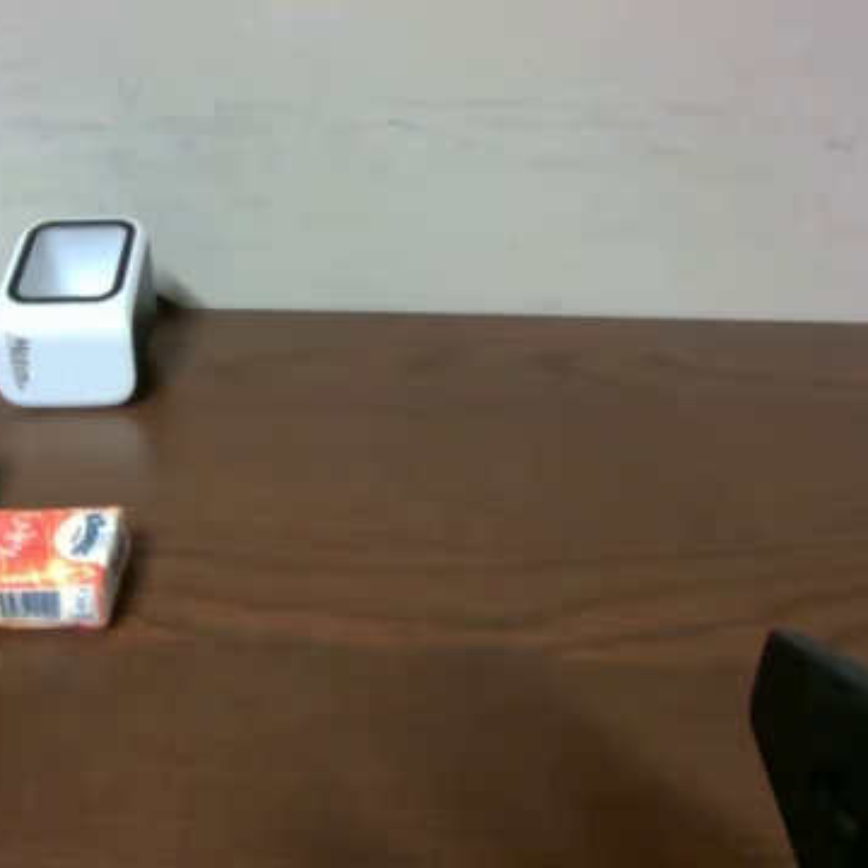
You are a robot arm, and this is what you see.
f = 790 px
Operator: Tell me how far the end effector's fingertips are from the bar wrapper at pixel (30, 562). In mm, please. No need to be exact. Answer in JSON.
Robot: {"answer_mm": 254}
